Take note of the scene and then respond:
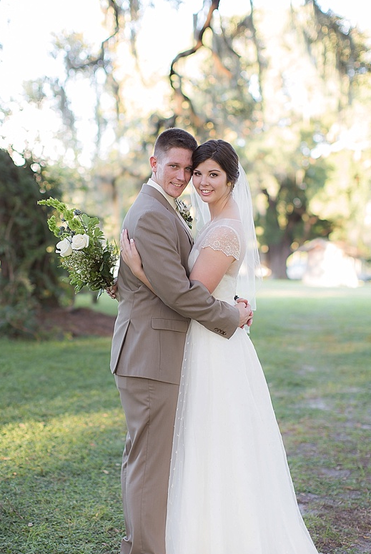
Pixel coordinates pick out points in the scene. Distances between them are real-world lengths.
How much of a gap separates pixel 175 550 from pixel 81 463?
70.6 inches

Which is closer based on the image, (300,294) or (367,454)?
(367,454)

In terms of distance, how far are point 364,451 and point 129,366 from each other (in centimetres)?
298

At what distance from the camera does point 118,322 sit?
2.98 metres

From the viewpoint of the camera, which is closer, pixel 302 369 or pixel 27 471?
pixel 27 471

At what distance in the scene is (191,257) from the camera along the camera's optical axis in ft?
9.80

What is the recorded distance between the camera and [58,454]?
4.65 metres

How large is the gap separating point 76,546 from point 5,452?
61.6 inches

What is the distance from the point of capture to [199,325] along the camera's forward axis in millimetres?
2957

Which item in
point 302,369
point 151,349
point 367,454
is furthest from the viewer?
point 302,369

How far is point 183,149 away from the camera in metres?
2.89

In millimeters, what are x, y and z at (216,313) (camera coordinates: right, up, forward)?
(135, -161, 2804)

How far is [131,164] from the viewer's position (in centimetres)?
1806

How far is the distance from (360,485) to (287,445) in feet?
2.99

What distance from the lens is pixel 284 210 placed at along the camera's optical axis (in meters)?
30.2

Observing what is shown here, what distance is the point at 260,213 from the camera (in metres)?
28.3

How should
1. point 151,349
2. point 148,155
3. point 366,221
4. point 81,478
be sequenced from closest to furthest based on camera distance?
point 151,349
point 81,478
point 148,155
point 366,221

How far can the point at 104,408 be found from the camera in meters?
5.94

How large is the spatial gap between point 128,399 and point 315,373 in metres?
5.66

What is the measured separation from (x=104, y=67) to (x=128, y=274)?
8.00m

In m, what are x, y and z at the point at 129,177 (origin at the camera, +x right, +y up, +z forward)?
(-1.59, 2.80, 17.81)

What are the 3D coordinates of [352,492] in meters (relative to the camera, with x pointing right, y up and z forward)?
(1.09, -1.41, 4.19)

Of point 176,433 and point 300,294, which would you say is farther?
point 300,294
